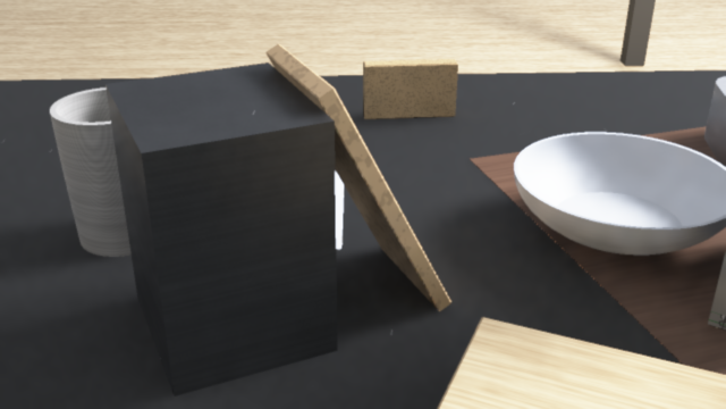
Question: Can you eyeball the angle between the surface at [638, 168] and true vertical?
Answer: 44°

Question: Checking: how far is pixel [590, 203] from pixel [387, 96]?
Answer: 6.5 in

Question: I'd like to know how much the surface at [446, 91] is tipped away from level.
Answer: 90°

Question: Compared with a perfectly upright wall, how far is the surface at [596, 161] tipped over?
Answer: 42°

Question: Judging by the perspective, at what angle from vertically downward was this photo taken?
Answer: 62°

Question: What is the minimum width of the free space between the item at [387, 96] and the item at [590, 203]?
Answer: 4.5 in

